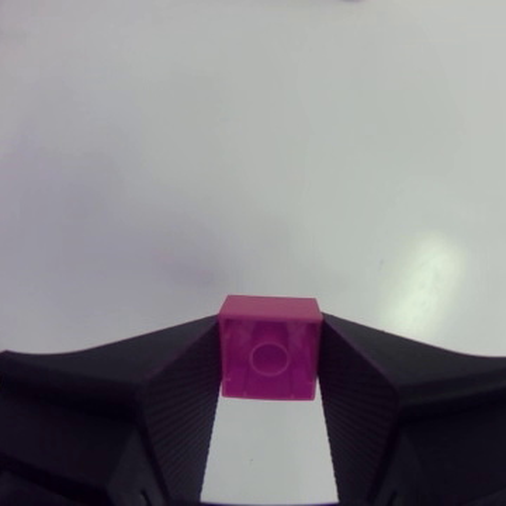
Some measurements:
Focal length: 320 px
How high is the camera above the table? 193 millimetres
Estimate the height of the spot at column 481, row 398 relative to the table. 155 millimetres
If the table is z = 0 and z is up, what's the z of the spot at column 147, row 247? 0 millimetres
